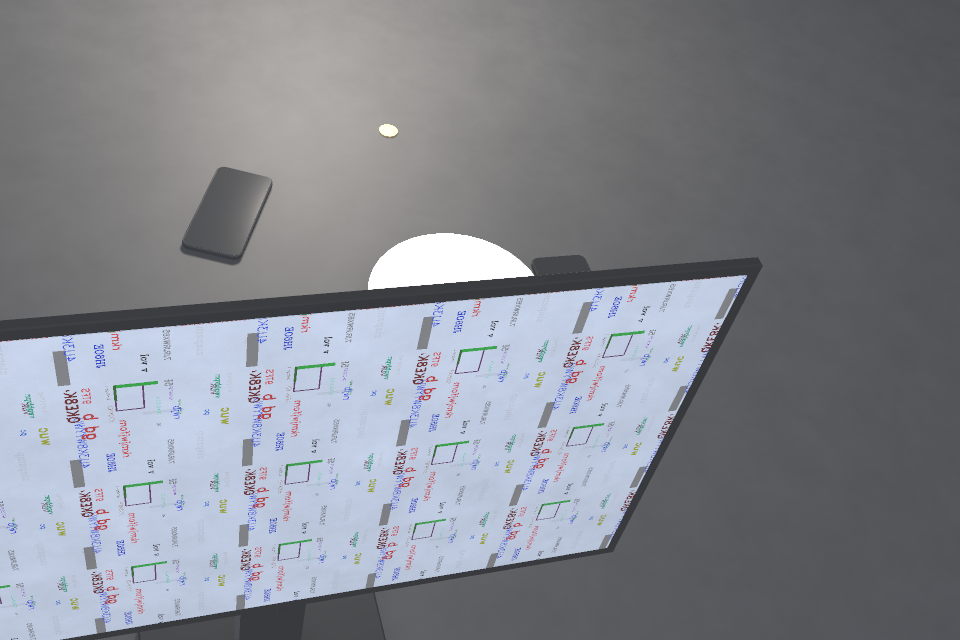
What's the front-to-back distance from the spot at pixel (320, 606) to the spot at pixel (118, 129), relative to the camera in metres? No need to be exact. Depth difference is 0.4m.
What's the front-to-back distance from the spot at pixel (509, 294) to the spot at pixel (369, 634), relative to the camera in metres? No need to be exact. Depth difference is 0.4m.
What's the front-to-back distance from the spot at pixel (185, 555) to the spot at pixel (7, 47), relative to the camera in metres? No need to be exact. Depth difference is 0.7m.
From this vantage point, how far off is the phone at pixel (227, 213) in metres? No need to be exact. It's roughly 1.4m from the lens.
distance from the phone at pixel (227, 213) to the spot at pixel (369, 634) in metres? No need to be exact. approx 0.6m
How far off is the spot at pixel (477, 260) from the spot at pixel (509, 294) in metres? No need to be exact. It comes to 0.7m.
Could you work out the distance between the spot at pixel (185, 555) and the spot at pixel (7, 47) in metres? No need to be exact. About 1.0m apart.
